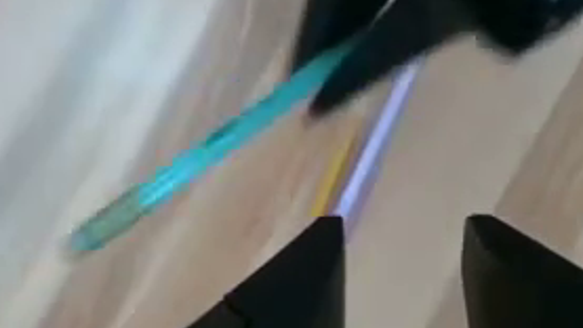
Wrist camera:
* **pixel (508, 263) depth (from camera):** 3.3 inches
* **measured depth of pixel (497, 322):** 3.4 inches
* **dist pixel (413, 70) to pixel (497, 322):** 10.2 inches
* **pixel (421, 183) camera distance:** 13.3 inches
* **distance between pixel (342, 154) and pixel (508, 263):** 10.0 inches
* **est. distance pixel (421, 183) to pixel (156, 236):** 5.2 inches
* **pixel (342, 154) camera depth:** 13.2 inches
